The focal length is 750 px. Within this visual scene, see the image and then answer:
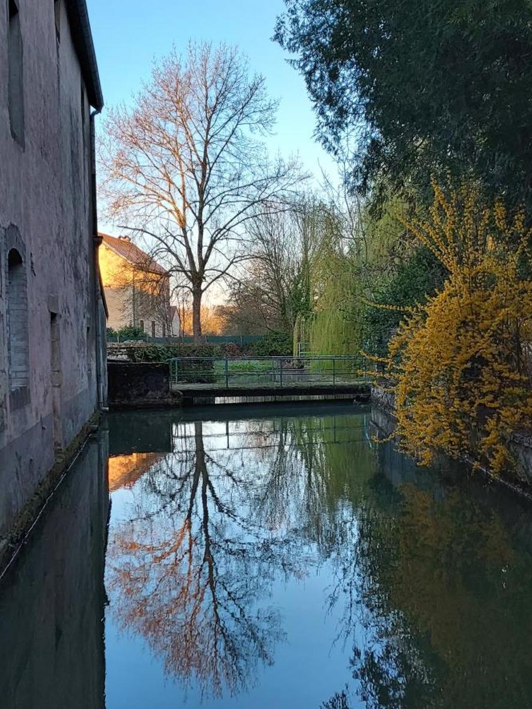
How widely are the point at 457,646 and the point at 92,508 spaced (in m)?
4.83

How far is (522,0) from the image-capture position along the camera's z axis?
5.67 m

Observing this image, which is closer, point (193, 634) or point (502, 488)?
point (193, 634)

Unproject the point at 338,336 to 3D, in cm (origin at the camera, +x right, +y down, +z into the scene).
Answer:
(238, -60, 2455)

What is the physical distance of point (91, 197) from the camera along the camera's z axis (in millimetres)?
16572

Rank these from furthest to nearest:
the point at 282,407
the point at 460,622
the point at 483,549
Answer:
the point at 282,407 > the point at 483,549 > the point at 460,622

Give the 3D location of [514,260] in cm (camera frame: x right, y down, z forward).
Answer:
(277, -105, 837)

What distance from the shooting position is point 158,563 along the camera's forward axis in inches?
239

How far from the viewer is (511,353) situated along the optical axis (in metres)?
8.52

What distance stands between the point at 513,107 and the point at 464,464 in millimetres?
4778

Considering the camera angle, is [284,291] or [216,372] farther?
[284,291]

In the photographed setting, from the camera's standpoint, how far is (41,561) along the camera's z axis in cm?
586

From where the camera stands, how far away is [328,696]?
370 centimetres

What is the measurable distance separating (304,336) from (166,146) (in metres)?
8.54

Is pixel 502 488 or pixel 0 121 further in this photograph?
pixel 502 488

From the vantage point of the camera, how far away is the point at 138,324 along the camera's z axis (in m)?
41.9

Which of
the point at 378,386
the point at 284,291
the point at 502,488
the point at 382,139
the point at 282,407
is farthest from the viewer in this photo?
the point at 284,291

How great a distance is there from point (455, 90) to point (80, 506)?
5725mm

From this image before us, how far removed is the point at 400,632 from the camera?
175 inches

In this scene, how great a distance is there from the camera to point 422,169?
10131mm

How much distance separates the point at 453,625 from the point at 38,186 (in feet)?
21.9

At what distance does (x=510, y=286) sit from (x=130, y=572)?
5148mm

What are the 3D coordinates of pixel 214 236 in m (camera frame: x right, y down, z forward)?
(-1.87, -4.32, 27.37)
